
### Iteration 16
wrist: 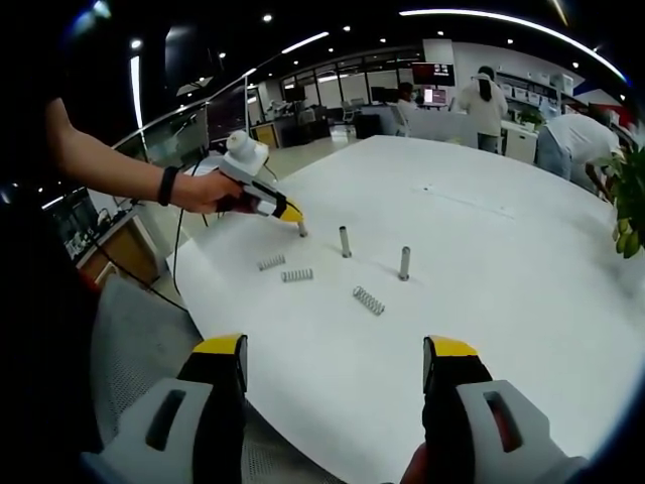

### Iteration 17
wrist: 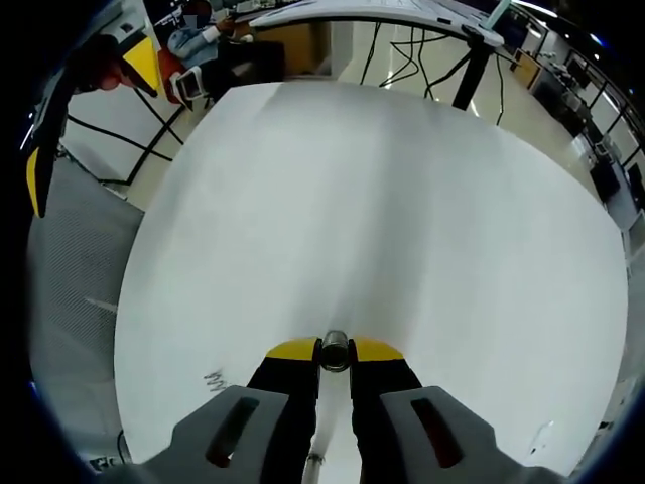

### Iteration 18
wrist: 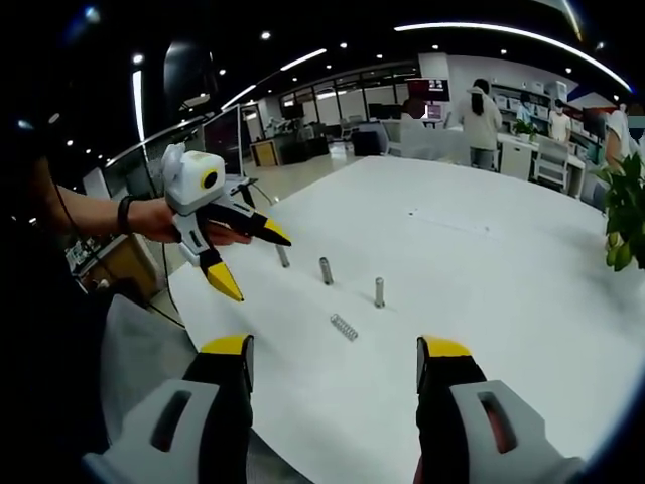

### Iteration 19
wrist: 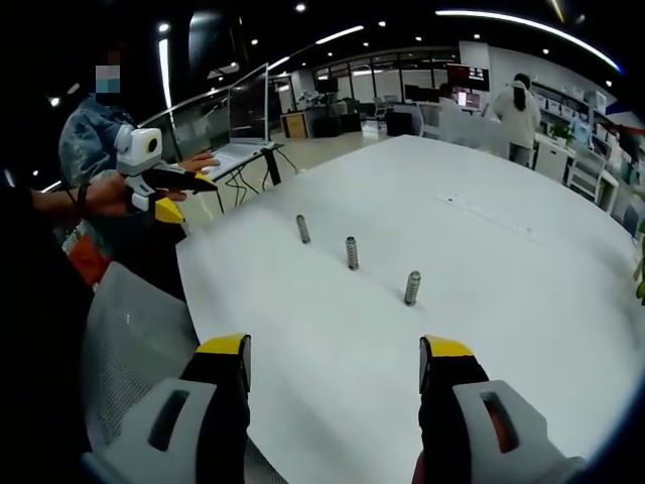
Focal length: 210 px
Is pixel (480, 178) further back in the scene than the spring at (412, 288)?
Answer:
Yes
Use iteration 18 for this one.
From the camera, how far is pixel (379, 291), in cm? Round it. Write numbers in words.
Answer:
Thirty-one centimetres
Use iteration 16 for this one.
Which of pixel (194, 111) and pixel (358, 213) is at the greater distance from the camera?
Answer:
Pixel (194, 111)
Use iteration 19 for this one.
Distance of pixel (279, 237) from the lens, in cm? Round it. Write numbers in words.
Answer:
Forty-four centimetres
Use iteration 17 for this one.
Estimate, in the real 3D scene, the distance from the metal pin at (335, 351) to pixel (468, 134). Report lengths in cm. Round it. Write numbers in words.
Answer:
Thirty centimetres
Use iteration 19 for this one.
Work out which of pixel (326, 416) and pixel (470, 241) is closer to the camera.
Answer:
Pixel (326, 416)
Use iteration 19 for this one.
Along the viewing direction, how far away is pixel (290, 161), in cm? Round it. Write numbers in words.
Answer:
Three hundred forty-three centimetres
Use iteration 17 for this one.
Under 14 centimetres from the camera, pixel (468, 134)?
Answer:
No
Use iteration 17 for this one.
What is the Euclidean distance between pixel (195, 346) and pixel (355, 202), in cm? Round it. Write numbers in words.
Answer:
Nineteen centimetres
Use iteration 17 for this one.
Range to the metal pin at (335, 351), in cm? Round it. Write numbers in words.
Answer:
Ten centimetres
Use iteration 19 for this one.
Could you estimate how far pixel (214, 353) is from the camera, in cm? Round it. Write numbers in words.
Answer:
Eight centimetres
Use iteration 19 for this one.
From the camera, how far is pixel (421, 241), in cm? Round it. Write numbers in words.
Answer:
Thirty-six centimetres
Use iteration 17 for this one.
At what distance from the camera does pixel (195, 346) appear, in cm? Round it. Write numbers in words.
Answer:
Fifteen centimetres
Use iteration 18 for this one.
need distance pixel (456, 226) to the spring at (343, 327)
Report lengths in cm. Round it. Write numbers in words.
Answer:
Thirty-eight centimetres
